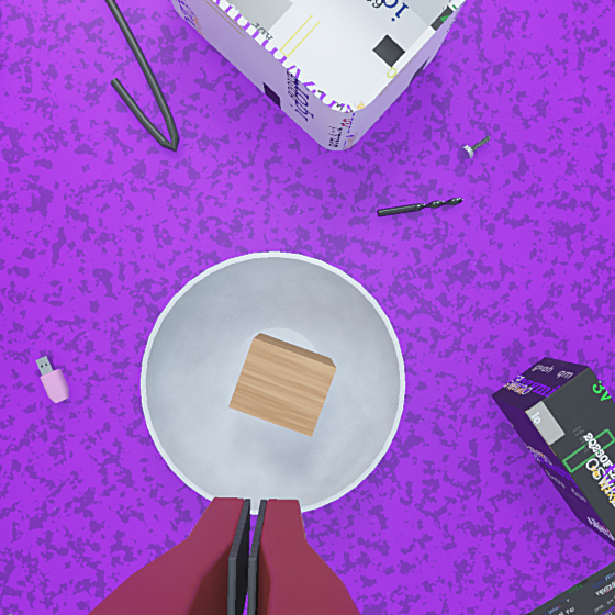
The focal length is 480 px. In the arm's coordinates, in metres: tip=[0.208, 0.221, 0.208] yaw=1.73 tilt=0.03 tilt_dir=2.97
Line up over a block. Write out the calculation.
Block: at (283, 384)
Spot straight below the gripper: (279, 401)
Gap right in the image: about 0.003 m
Gap up in the image: about 0.010 m
Image right, in the arm's axes = (cos(yaw), sin(yaw)) = (cos(1.73), sin(1.73)) = (-0.159, 0.987)
Image up, in the arm's axes = (-sin(yaw), cos(yaw)) = (-0.987, -0.159)
Move = gap right * image right + gap up * image up = 0.003 * (-0.159, 0.987) + 0.010 * (-0.987, -0.159) = (-0.010, 0.001) m
New position = tip + move = (0.208, 0.221) + (-0.010, 0.001) = (0.198, 0.222) m
Distance to move = sqrt((-0.010)^2 + 0.001^2) = 0.010 m
Already lined up (within 0.02 m)? 0.010 < 0.02, so yes
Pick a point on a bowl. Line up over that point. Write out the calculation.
Bowl: at (212, 362)
Spot straight below the gripper: (279, 401)
Gap right in the image: about -0.050 m
Gap up in the image: about 0.015 m
Image right, in the arm's axes = (cos(yaw), sin(yaw)) = (cos(1.73), sin(1.73)) = (-0.159, 0.987)
Image up, in the arm's axes = (-sin(yaw), cos(yaw)) = (-0.987, -0.159)
Move = gap right * image right + gap up * image up = -0.050 * (-0.159, 0.987) + 0.015 * (-0.987, -0.159) = (-0.007, -0.052) m
New position = tip + move = (0.208, 0.221) + (-0.007, -0.052) = (0.201, 0.169) m
Distance to move = sqrt((-0.007)^2 + (-0.052)^2) = 0.052 m
Already lined up (within 0.02 m)? 0.052 >= 0.02, so no
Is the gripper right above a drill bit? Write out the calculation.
Drill bit: at (416, 207)
Spot straight below the gripper: (279, 401)
Gap right in the image: about 0.093 m
Gap up in the image: about 0.132 m
Image right, in the arm's axes = (cos(yaw), sin(yaw)) = (cos(1.73), sin(1.73)) = (-0.159, 0.987)
Image up, in the arm's axes = (-sin(yaw), cos(yaw)) = (-0.987, -0.159)
Move = gap right * image right + gap up * image up = 0.093 * (-0.159, 0.987) + 0.132 * (-0.987, -0.159) = (-0.145, 0.071) m
New position = tip + move = (0.208, 0.221) + (-0.145, 0.071) = (0.063, 0.292) m
Distance to move = sqrt((-0.145)^2 + 0.071^2) = 0.161 m
Lined up (within 0.02 m)? 0.161 >= 0.02, so no
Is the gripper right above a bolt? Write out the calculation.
Bolt: at (470, 151)
Spot straight below the gripper: (279, 401)
Gap right in the image: about 0.129 m
Gap up in the image: about 0.172 m
Image right, in the arm's axes = (cos(yaw), sin(yaw)) = (cos(1.73), sin(1.73)) = (-0.159, 0.987)
Image up, in the arm's axes = (-sin(yaw), cos(yaw)) = (-0.987, -0.159)
Move = gap right * image right + gap up * image up = 0.129 * (-0.159, 0.987) + 0.172 * (-0.987, -0.159) = (-0.190, 0.100) m
New position = tip + move = (0.208, 0.221) + (-0.190, 0.100) = (0.018, 0.321) m
Distance to move = sqrt((-0.190)^2 + 0.100^2) = 0.215 m
Lined up (within 0.02 m)? 0.215 >= 0.02, so no
